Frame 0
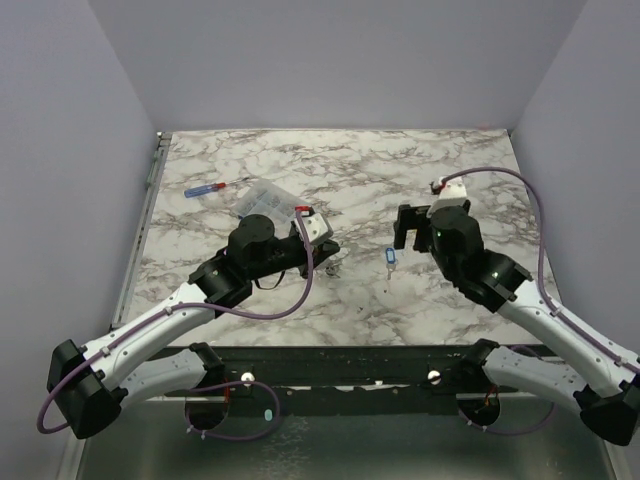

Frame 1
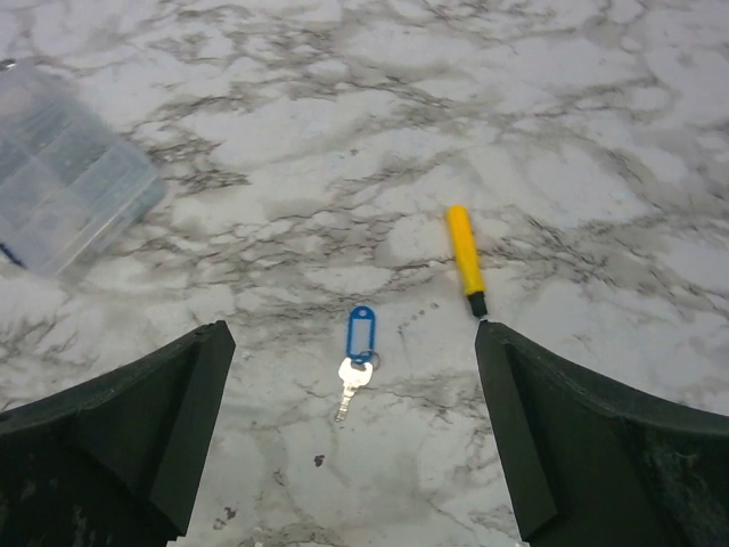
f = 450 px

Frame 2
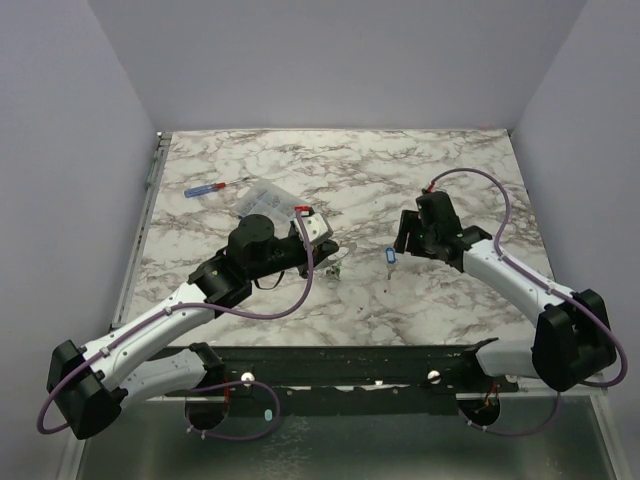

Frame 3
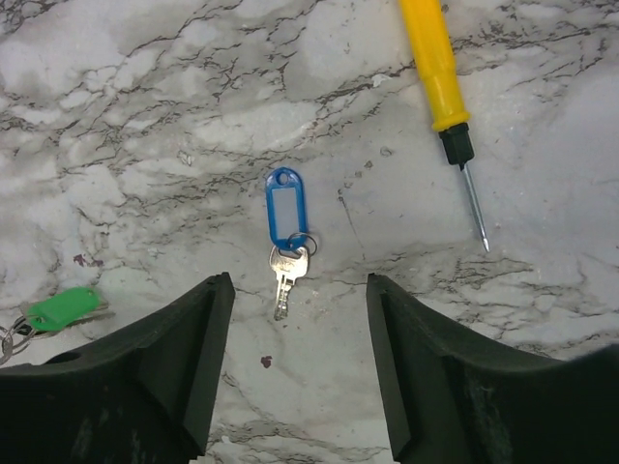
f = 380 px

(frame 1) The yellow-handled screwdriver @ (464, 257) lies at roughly 37.2 cm from the camera.
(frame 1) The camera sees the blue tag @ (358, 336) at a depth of 37.3 cm.
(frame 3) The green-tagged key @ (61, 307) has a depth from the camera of 23.2 cm.
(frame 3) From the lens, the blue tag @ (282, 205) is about 22.4 cm away.
